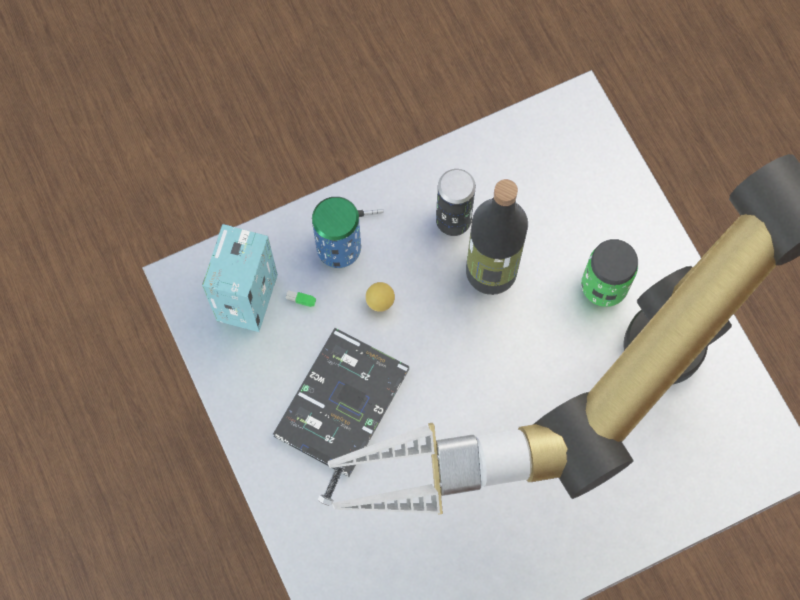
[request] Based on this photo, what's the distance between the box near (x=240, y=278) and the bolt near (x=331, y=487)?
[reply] About 38 cm
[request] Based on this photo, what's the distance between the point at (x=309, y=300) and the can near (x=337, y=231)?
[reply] About 13 cm
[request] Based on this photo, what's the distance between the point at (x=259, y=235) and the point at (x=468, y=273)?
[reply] About 32 cm
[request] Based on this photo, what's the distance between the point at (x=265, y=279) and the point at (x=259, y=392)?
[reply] About 16 cm
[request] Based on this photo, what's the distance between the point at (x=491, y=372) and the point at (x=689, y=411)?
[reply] About 29 cm
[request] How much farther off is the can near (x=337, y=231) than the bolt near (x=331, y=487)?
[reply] About 33 cm
